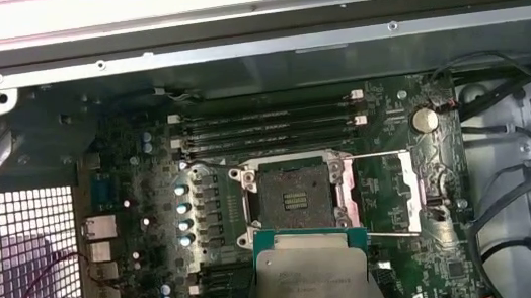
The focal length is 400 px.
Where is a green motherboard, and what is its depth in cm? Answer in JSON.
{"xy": [157, 189], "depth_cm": 33.2}
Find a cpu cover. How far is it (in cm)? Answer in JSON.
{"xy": [400, 193], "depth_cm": 32.8}
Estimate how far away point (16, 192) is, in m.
0.24
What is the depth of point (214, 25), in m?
0.19
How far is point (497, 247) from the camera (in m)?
0.33
